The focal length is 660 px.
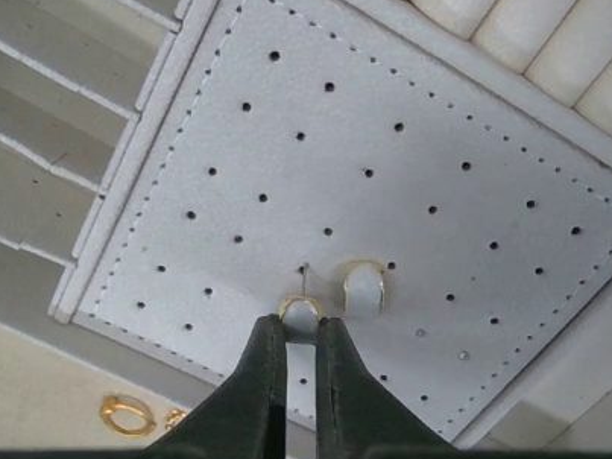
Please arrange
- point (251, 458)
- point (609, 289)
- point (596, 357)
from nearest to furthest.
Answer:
point (251, 458)
point (609, 289)
point (596, 357)

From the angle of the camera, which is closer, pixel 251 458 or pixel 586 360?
pixel 251 458

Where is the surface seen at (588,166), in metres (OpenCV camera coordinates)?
(0.057, -0.013, 0.133)

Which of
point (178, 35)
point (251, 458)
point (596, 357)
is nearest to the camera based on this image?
point (251, 458)

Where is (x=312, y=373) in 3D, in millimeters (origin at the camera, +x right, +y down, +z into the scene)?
(1, 23, 106)

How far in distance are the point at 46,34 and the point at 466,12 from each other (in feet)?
0.29

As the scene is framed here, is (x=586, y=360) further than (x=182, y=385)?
Yes

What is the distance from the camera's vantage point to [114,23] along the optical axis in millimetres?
159

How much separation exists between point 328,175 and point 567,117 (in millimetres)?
48

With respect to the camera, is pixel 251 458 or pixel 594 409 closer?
pixel 251 458

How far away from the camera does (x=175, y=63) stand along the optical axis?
0.13 m

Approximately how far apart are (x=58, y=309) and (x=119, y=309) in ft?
0.05

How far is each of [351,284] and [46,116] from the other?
87mm

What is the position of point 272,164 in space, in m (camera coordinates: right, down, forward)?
(-0.007, -0.013, 0.138)

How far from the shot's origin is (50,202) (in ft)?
0.54

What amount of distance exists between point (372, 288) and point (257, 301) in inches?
1.11

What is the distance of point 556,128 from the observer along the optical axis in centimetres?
12.8

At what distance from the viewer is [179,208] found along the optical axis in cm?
14.4

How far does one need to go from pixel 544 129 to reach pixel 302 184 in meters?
0.05

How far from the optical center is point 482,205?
5.49 inches

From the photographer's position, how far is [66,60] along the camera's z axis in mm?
136

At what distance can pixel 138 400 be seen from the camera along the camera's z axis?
0.28 meters

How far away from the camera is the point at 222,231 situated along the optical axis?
14.7 centimetres
